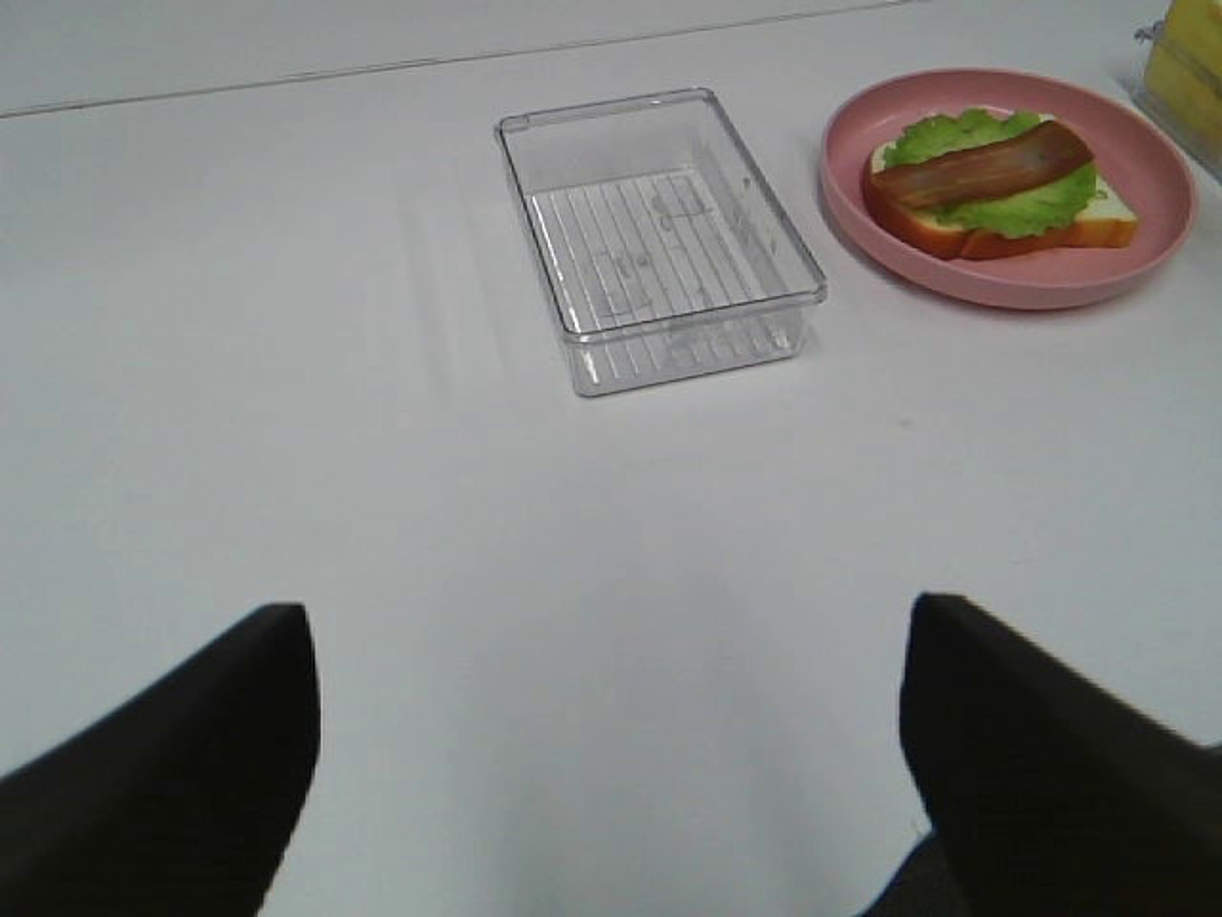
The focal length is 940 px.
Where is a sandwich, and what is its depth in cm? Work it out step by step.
Position in the image: (978, 186)
Opposite edges: (863, 184), (1108, 184)
Size in the image = 1108 − 863 = 245 px
Physical size ≈ 13.9 cm
Depth = focal length × physical size ÷ size in the image = 940 × 13.9 ÷ 245 = 53.3 cm
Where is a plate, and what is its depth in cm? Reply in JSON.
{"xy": [1138, 161], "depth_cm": 57.1}
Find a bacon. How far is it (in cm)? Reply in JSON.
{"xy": [1028, 161], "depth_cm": 54.6}
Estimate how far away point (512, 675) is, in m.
0.378
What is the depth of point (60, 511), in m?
0.430
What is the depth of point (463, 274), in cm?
53.5
